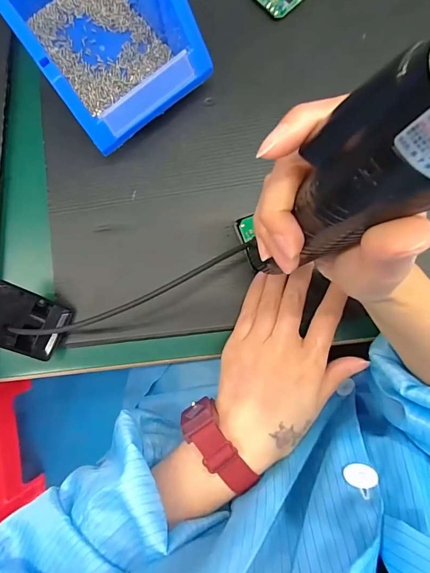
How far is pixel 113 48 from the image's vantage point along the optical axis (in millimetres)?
312

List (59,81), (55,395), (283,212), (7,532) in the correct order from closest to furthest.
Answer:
(283,212) → (59,81) → (7,532) → (55,395)

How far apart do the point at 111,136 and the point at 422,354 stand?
26.7 cm

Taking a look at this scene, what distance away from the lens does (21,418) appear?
3.281 ft

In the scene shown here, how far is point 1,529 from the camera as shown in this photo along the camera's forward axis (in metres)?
0.296

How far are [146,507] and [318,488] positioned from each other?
0.369ft

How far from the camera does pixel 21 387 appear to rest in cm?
95.7

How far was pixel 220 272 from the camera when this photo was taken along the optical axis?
12.51 inches

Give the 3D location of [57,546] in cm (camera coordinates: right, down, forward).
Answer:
(-11.9, 19.2, 27.4)

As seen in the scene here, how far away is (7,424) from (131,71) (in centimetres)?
93.3

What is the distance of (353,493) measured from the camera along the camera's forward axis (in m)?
0.255

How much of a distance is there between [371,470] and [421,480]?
29 millimetres

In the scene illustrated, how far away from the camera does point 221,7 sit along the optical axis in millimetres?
317

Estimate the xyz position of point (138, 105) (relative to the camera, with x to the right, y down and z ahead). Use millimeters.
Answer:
(-61, -143, 276)

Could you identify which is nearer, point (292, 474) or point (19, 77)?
point (292, 474)

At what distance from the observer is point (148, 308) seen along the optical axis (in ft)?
1.041

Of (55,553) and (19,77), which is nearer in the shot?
(55,553)

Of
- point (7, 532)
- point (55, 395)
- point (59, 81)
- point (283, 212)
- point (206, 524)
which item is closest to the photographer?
point (283, 212)

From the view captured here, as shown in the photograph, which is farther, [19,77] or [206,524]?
[19,77]

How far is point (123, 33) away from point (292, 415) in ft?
1.146

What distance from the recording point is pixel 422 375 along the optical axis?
27.1cm

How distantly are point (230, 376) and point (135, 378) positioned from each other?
29.3 centimetres

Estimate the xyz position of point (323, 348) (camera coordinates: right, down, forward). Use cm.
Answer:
(7.4, 4.3, 27.7)
